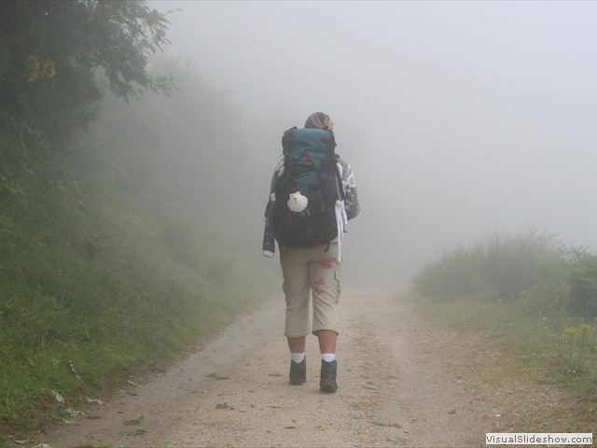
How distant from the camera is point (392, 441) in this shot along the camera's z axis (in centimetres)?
388

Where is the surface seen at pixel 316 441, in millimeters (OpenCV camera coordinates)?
(106, 1271, 3748)

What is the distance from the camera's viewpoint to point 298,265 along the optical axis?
512cm

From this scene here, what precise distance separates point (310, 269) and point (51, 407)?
2.12 metres

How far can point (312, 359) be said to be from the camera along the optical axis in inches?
252

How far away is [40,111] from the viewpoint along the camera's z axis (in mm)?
9328

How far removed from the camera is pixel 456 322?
970 cm

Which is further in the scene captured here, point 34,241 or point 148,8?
point 148,8

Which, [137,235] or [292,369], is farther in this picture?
[137,235]

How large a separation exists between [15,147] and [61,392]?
4974mm

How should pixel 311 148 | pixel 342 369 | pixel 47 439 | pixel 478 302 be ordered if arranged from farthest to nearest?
pixel 478 302 → pixel 342 369 → pixel 311 148 → pixel 47 439

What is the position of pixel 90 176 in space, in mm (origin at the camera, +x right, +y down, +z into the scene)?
(-5100, -1158, 15789)

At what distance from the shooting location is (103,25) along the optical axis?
380 inches

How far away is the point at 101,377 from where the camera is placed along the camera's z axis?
5.10 metres

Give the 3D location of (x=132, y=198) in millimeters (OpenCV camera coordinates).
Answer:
(-4800, -744, 18625)

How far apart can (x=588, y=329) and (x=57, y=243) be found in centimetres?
576

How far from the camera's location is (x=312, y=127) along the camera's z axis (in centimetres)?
519

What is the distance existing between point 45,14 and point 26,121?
1425mm

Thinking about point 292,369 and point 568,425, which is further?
point 292,369

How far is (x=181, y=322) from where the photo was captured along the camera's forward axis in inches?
325

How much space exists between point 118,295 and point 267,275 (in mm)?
13340

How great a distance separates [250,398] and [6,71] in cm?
572

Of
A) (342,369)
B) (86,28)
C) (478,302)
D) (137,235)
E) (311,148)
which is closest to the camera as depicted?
(311,148)
